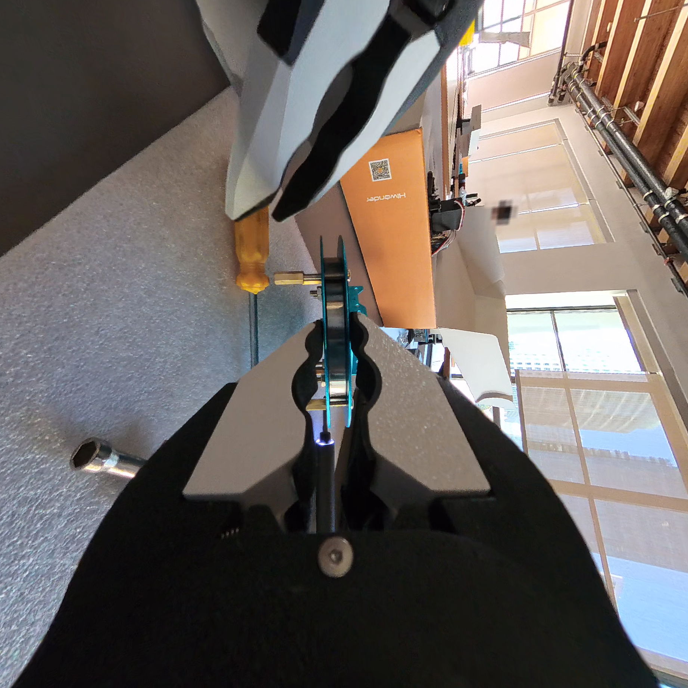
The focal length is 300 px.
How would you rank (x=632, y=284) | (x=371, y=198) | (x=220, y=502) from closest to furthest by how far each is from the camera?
1. (x=220, y=502)
2. (x=371, y=198)
3. (x=632, y=284)

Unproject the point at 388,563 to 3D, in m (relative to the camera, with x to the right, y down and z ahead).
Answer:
(0.007, 0.036, 0.049)

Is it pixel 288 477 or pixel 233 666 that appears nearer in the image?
pixel 233 666

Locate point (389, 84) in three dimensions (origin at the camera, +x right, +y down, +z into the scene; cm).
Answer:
(1.8, -10.6, 12.4)

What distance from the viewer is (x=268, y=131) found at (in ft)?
0.342

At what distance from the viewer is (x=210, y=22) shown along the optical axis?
0.105 m

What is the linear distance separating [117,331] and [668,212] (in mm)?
5283

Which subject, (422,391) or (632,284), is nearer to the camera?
(422,391)

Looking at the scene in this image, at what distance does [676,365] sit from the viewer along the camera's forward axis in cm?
313.9

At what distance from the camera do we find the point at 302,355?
107mm

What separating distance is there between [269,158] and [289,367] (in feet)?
0.258

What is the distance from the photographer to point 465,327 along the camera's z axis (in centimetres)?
67.0

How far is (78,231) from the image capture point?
9.7 centimetres

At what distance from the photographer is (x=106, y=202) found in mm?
105

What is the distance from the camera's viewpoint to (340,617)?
43mm

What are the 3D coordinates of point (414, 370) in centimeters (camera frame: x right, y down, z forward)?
(2.3, 0.9, 10.0)

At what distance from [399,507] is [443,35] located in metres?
0.174

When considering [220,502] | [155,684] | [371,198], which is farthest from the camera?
[371,198]

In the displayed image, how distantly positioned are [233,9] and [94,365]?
0.127 m

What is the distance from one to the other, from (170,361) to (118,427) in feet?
0.103

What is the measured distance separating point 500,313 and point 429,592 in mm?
865

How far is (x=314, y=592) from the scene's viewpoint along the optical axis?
46mm
